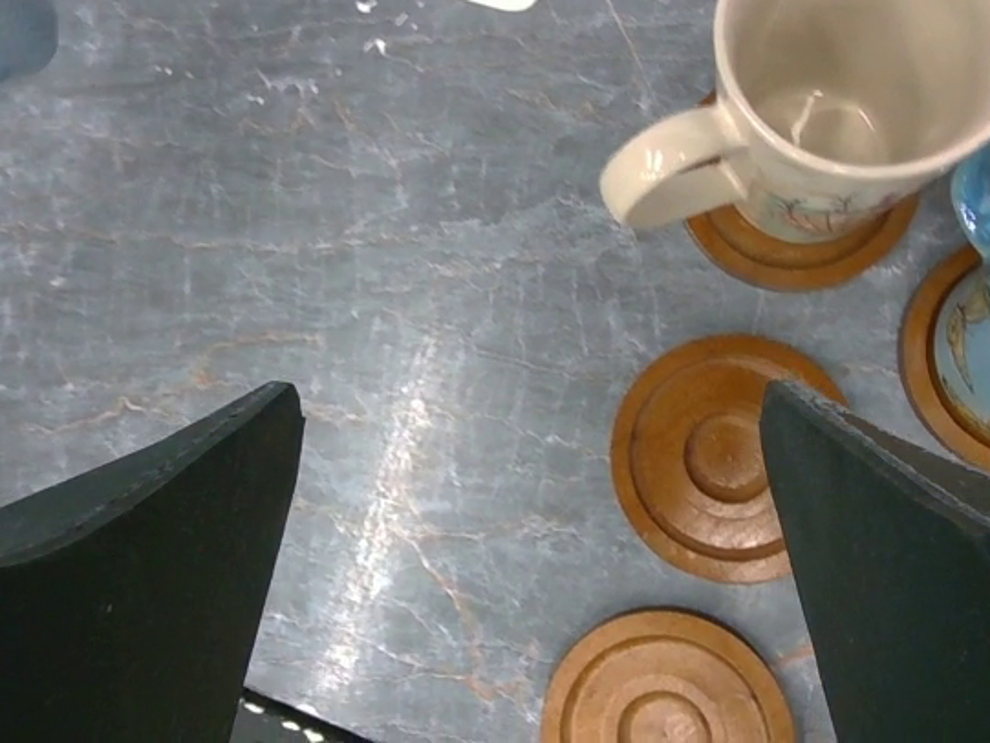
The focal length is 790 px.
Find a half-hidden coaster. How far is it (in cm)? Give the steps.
Location: (688, 476)
Edges: (679, 566), (754, 338)
Apparent size = √((754 - 679)² + (566 - 338)²) = 240 px
True size ≈ 10.6 cm
Depth = focal length · true size / apparent size = 790 · 10.6 / 240 = 34.9 cm
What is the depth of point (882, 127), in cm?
34.4
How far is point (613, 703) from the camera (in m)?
0.346
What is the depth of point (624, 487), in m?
0.355
